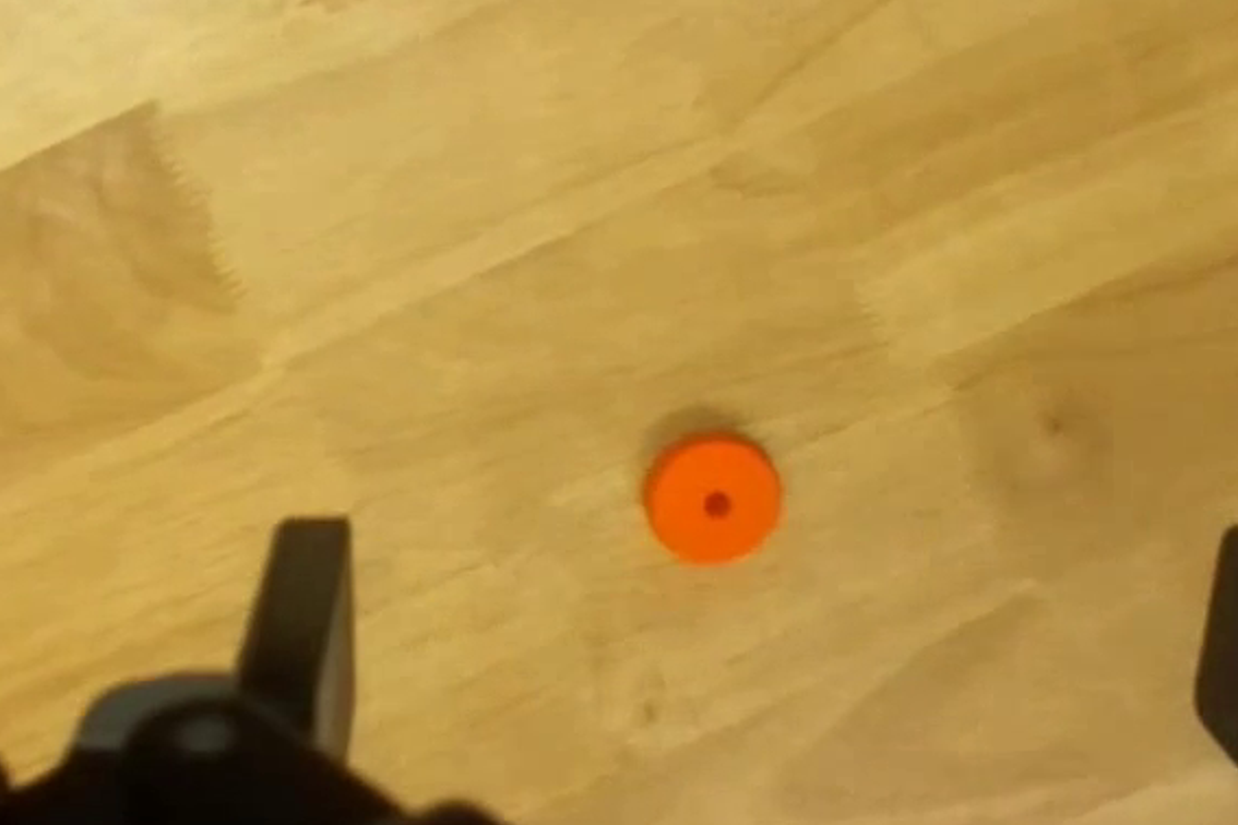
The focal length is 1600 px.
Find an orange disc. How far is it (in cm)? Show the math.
Location: (717, 479)
Edge pixels: (645, 498), (780, 498)
Apparent span = 780 − 645 = 135 px
Actual span ≈ 3.7 cm
Depth = focal length × actual span ÷ apparent span = 1600 × 3.7 ÷ 135 = 43.9 cm
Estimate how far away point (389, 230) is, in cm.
42.5
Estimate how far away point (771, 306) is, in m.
0.439
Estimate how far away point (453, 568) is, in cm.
45.0
